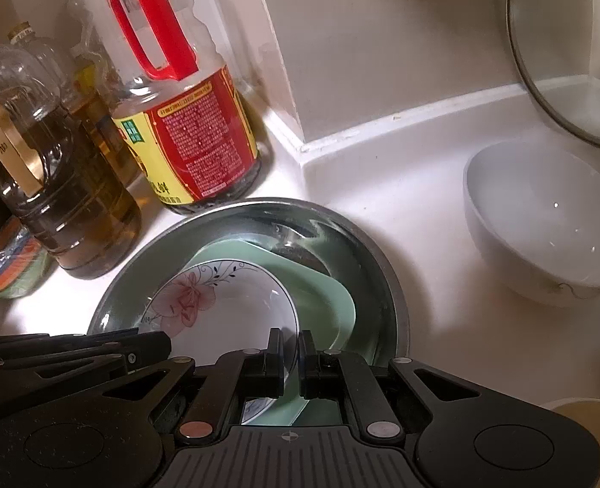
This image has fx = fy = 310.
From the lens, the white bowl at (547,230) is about 17.2 centimetres away.
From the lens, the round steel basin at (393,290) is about 16.1 centimetres away.
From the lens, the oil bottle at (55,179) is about 20.9 centimetres away.
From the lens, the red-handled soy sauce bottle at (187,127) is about 22.9 centimetres away.
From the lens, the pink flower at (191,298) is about 17.7 centimetres away.
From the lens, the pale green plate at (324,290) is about 19.6 centimetres away.
